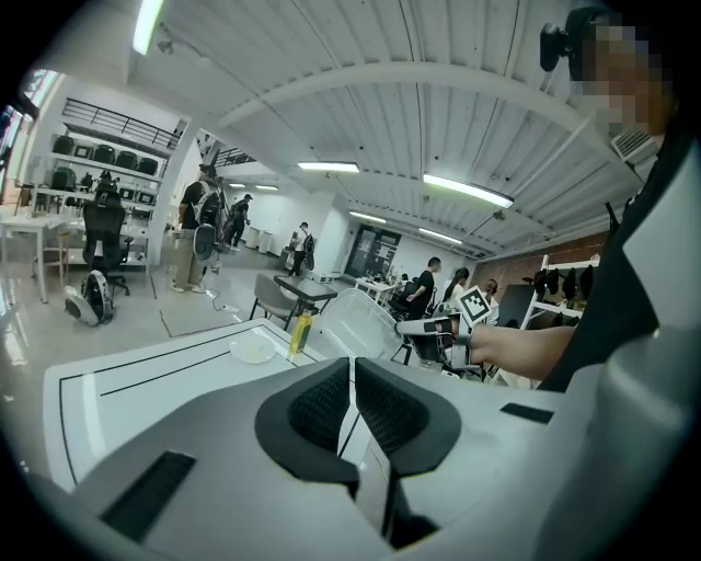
Nearer to camera: pixel (x=266, y=138), or pixel (x=229, y=335)?
pixel (x=229, y=335)
does pixel (x=358, y=184) sit closer to the lens than pixel (x=471, y=281) does
Reply YES or NO.
YES
What is the distance between the camera and pixel (x=232, y=282) in feet?
9.2 feet
So how far away from us is pixel (x=213, y=298) in this picture in feet?
6.6 feet
What depth does the camera see pixel (x=309, y=205) at in feet?
15.7 feet
How far is pixel (x=358, y=184) away from pixel (x=213, y=298) in feet?
12.8 feet
